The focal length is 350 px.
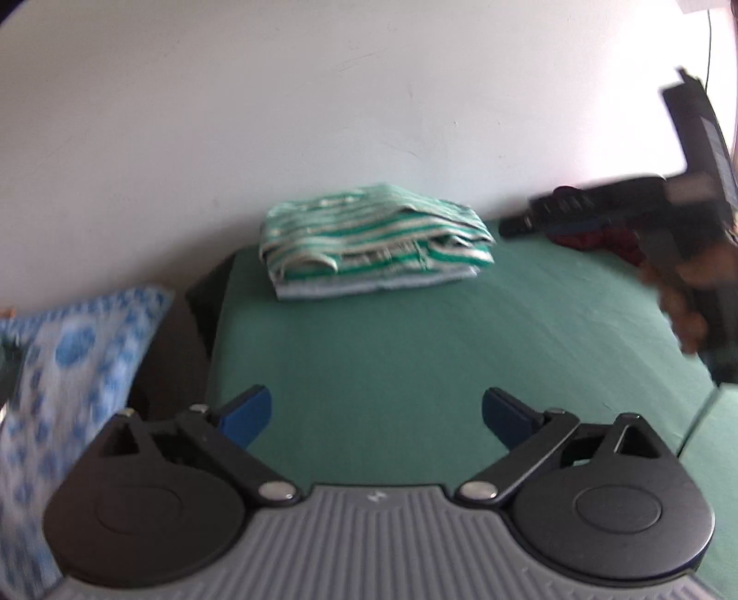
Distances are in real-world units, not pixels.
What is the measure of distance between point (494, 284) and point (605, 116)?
0.514 metres

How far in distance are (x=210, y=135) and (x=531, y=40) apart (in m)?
0.539

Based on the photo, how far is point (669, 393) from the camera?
0.236m

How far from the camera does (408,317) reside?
0.340 meters

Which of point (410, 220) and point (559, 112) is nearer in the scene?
point (410, 220)

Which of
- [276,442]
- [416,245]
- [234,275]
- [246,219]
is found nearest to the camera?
[276,442]

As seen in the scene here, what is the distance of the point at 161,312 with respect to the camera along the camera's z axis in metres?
0.397

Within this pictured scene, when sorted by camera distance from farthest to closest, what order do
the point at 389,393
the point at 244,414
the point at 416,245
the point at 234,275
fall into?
the point at 234,275 > the point at 416,245 > the point at 389,393 > the point at 244,414

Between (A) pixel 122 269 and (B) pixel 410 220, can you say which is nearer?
(B) pixel 410 220

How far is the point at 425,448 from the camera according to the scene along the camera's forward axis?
0.711 feet

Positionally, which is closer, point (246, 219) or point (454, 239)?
point (454, 239)

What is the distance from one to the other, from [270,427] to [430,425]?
114 millimetres

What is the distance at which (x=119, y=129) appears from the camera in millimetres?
335

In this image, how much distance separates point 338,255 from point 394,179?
0.768ft

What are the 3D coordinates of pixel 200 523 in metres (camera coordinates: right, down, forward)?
(-0.032, 0.038, 0.047)

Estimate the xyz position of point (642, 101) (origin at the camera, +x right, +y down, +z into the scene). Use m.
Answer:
(0.607, -0.484, 0.512)

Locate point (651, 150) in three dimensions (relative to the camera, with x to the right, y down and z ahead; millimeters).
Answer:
(673, -396, 591)

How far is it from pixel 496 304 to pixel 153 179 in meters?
0.493

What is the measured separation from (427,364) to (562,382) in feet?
0.396

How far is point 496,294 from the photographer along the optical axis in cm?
37.7

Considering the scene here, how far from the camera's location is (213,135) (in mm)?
393

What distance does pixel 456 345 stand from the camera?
30.4 centimetres

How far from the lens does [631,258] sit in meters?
0.467
